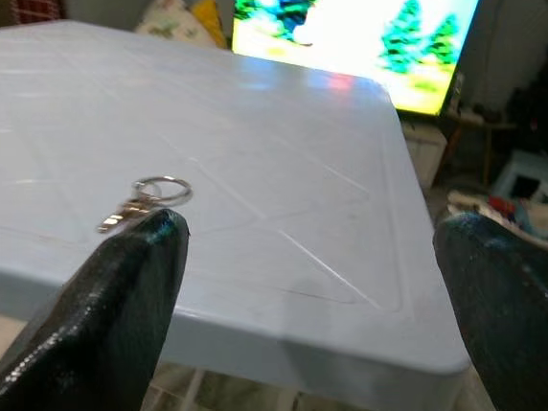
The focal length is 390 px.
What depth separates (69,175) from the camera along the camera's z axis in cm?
29.8

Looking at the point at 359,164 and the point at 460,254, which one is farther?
the point at 359,164

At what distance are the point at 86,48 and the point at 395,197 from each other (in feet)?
2.082

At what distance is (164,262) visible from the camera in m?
0.084

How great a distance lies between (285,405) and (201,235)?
0.765m

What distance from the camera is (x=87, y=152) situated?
13.22 inches

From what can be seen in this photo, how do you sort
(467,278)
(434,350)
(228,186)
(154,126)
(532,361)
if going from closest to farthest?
(532,361) < (467,278) < (434,350) < (228,186) < (154,126)

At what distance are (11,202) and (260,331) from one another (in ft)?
0.630

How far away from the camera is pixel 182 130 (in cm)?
40.6

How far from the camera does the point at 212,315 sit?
0.642ft

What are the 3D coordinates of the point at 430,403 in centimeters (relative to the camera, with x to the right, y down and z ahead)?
(7.6, 9.6, 18.8)

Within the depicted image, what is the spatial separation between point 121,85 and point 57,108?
0.389ft

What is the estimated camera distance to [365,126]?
0.506m

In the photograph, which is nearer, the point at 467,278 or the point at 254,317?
the point at 467,278

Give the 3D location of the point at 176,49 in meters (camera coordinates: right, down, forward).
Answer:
(-0.197, -0.317, 0.788)

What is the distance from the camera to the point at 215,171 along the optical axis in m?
0.337

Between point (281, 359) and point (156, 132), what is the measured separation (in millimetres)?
276

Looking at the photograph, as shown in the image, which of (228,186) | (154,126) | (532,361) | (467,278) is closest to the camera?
(532,361)

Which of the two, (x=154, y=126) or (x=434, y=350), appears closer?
(x=434, y=350)

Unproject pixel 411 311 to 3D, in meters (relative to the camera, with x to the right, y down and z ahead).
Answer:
(0.076, 0.059, 0.215)

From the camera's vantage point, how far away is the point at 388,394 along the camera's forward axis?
19.2 centimetres

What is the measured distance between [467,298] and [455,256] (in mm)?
10

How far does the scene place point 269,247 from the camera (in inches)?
9.90
